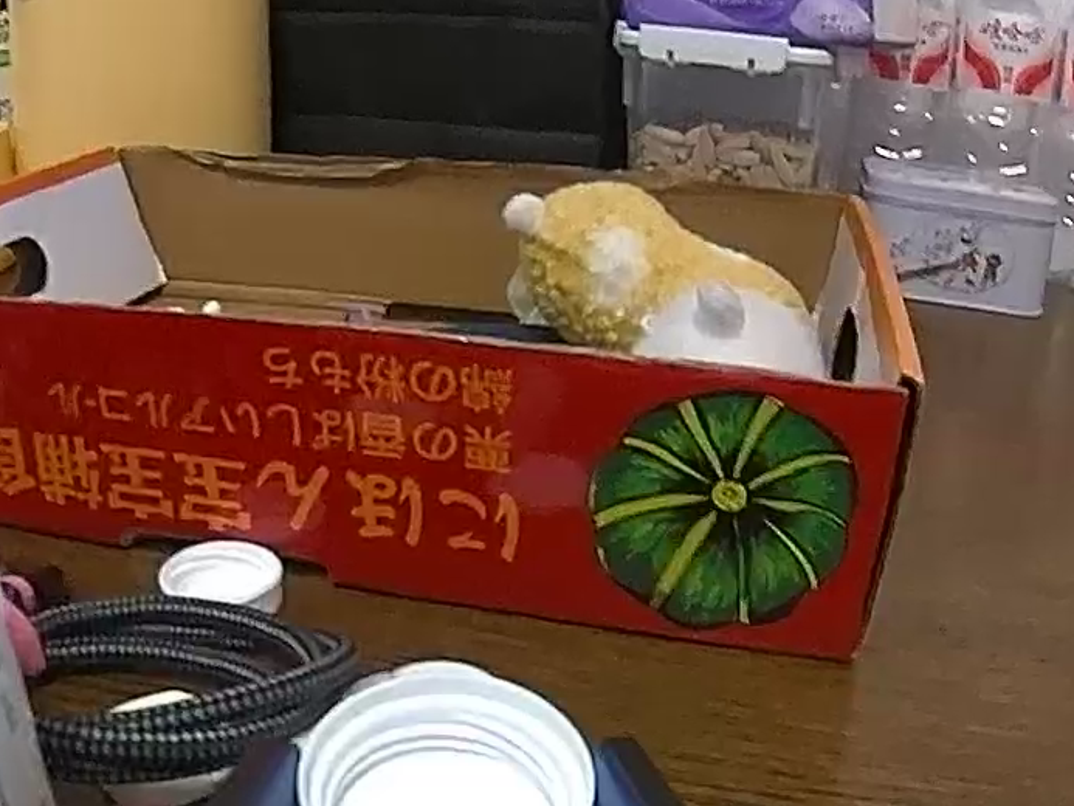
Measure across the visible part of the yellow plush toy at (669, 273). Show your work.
Physical size ≈ 8.9 cm
Endpoints: (518, 249), (798, 294)
Size in pixels = √((798 - 518)² + (294 - 249)²) = 284 px
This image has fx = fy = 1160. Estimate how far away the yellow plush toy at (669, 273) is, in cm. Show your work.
Distance = focal length · physical size / size in pixels = 1160 · 8.9 / 284 = 36.4 cm
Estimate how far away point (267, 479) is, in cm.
27.9
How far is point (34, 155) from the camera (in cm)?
54.4
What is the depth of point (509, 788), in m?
0.13
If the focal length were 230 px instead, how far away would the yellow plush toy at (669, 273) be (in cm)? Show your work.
Distance = focal length · physical size / size in pixels = 230 · 8.9 / 284 = 7.2 cm
